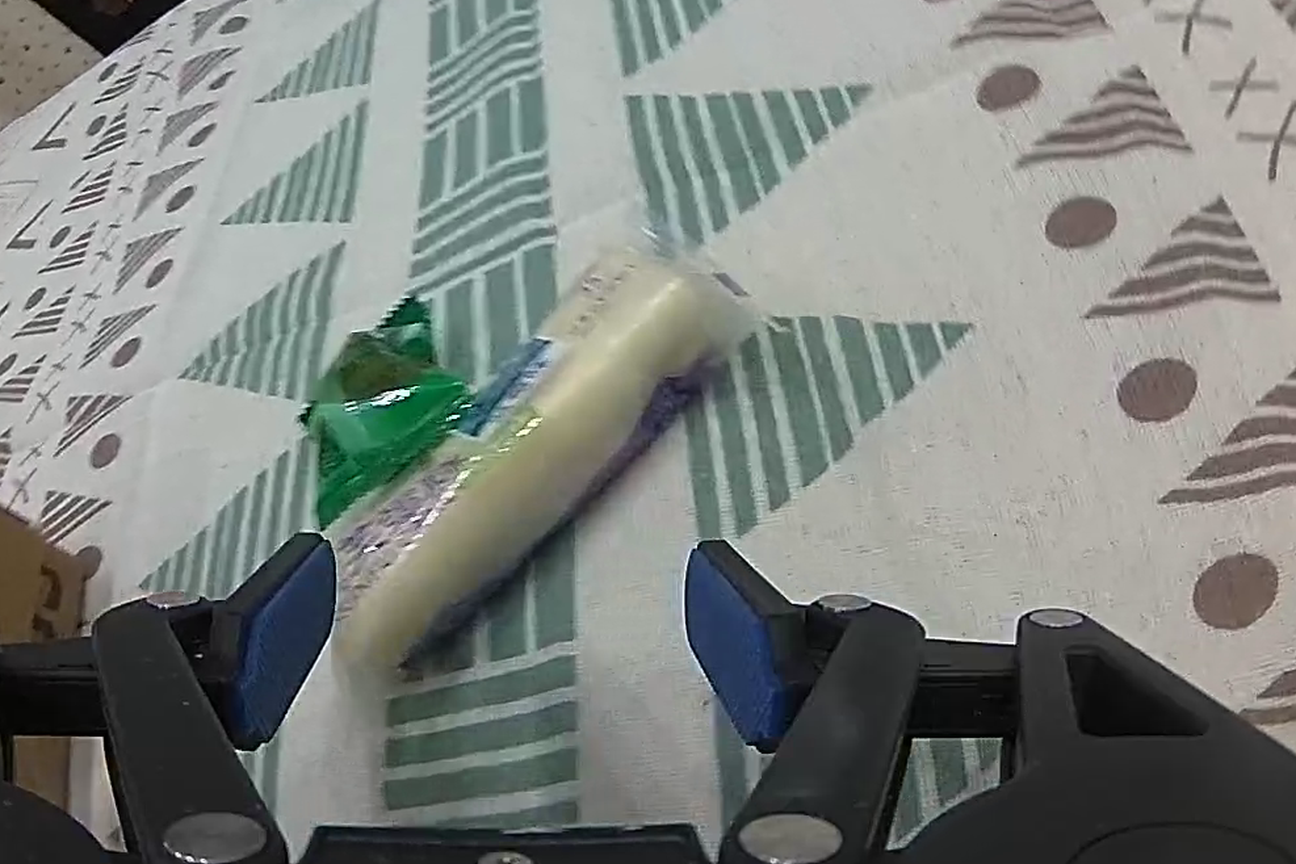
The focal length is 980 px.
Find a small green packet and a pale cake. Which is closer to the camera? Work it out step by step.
Small green packet: at (381, 409), depth ≈ 24.1 cm
Pale cake: at (545, 435), depth ≈ 20.6 cm
Compare the depths: 20.6 < 24.1
Closer to the camera: pale cake
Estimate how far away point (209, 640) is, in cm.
9.2
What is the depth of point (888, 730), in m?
0.068
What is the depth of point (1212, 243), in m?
0.173
